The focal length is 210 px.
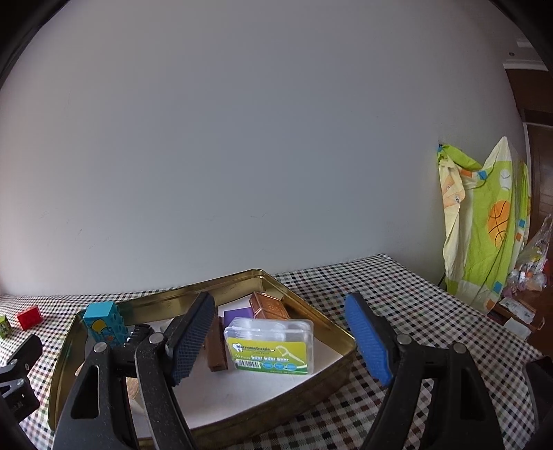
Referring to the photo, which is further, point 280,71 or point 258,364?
point 280,71

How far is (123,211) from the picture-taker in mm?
323

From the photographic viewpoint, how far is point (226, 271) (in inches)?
16.24

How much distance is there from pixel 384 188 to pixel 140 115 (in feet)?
1.754

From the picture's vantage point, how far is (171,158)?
32.1cm

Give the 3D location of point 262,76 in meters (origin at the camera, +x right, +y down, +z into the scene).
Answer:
(-0.025, -0.294, 0.305)

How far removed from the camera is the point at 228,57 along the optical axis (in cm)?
27.6

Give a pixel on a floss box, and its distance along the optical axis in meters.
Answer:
[271,346], 0.171 meters

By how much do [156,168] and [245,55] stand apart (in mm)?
265

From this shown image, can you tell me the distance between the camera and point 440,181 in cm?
48.1

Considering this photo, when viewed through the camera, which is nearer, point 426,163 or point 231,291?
point 231,291

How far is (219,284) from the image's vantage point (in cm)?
31.1

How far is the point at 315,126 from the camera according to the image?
36.3 centimetres

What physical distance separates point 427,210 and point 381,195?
21.0 cm

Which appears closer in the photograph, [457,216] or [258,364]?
[258,364]

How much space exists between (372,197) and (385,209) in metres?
0.054

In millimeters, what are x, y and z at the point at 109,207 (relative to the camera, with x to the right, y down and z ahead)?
(-319, -59, 312)

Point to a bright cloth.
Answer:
(484, 222)

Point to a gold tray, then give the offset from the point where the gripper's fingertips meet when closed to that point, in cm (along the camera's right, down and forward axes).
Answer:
(311, 313), offset (3.8, 4.8, 9.8)

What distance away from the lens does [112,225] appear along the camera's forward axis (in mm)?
323
